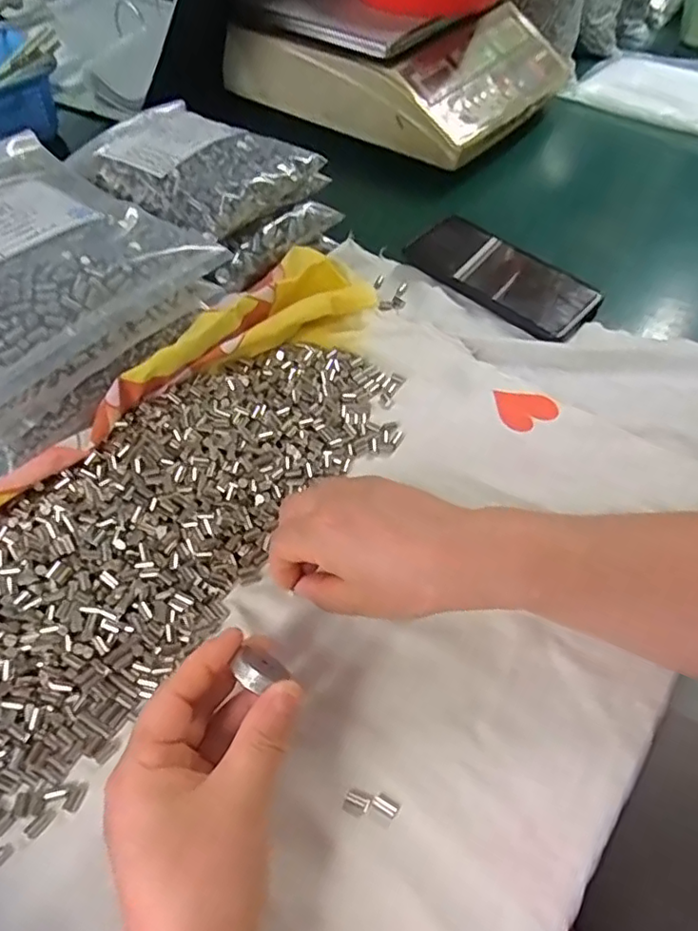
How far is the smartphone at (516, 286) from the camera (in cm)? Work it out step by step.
Edge pixels: (422, 234), (585, 322)
Actual span across the view ≈ 16.0 cm
Span in the image = √((585 - 422)² + (322 - 234)²) = 185 px
Focal length ≈ 600 px
Distance = focal length · actual span / span in the image = 600 · 16.0 / 185 = 51.9 cm
